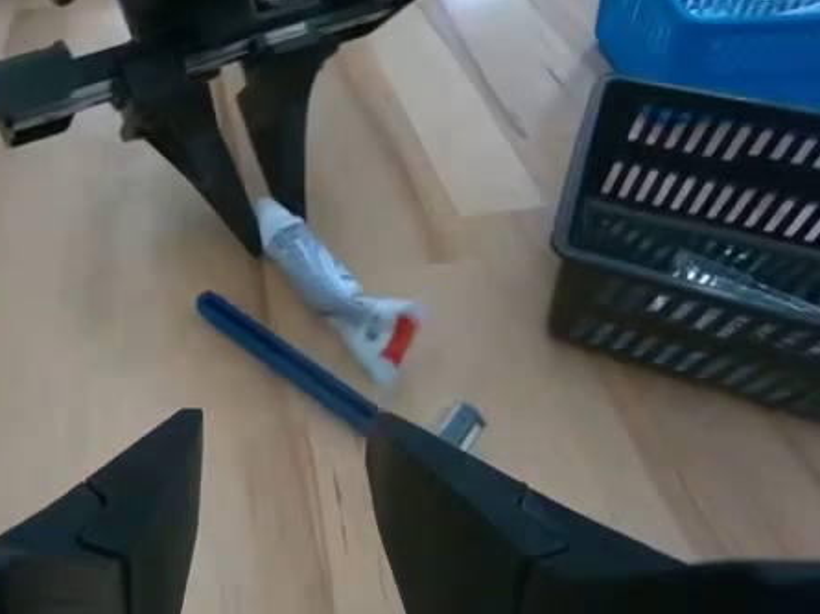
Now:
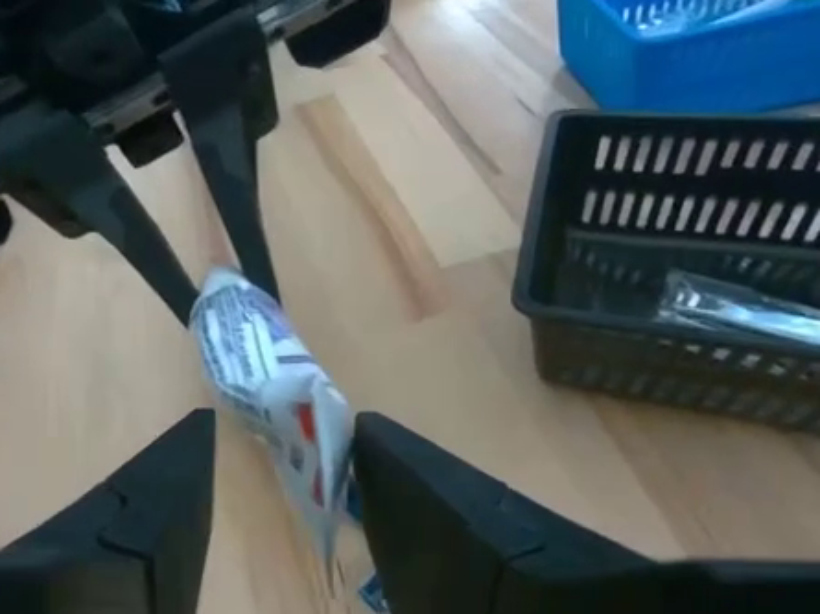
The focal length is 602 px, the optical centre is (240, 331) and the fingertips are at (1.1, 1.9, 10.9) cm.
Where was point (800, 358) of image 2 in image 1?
[814, 332]
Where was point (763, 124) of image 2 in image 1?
[802, 116]
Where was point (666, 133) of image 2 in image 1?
[706, 111]
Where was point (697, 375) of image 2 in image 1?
[704, 343]
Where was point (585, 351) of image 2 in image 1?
[604, 306]
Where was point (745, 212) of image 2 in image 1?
[757, 204]
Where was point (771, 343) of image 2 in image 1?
[791, 314]
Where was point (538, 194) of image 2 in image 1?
[581, 149]
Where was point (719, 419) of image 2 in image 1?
[708, 391]
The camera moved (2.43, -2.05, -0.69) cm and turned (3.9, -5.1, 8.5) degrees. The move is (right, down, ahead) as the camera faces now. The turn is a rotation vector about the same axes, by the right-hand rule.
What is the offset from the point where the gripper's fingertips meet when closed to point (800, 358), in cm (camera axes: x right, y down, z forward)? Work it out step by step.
Match in image 1: (814, 332)
Lens distortion: small
With the camera's turn undone = (814, 332) rotated by (-3.9, 5.1, -8.5) degrees = (920, 278)
Parallax in x = 920 - 800 = 120 px
Pixels from centre = 920 - 240 = 680 px
Depth = (focal length * move right - pixels from centre * move ahead) / parallax = (602 * 2.43 - 680 * (-0.69)) / 120 = (1462.86 - (-469.2)) / 120 = 1932.06 / 120 = 16.1 cm
Right of the camera: about 15.2 cm
Down from the camera: about 0.7 cm
From the fingertips = (right, down, depth) - fingertips = (15.2, 0.7, 16.1) - (1.1, 1.9, 10.9) = (14.1, -1.2, 5.2) cm
Between the fingers? no
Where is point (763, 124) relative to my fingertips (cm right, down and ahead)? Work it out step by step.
Match in image 1: (802, 116)
Lens distortion: small
With the camera's turn undone = (802, 116) rotated by (-3.9, 5.1, -8.5) degrees = (854, 55)
Parallax in x = 854 - 763 = 91 px
Pixels from centre = 854 - 240 = 614 px
Depth = (focal length * move right - pixels from centre * move ahead) / parallax = (602 * 2.43 - 614 * (-0.69)) / 91 = (1462.86 - (-423.66)) / 91 = 1886.52 / 91 = 20.7 cm
Right of the camera: about 18.2 cm
Down from the camera: about -7.2 cm
From the fingertips = (right, down, depth) - fingertips = (18.2, -7.2, 20.7) - (1.1, 1.9, 10.9) = (17.1, -9.1, 9.8) cm
Between the fingers? no
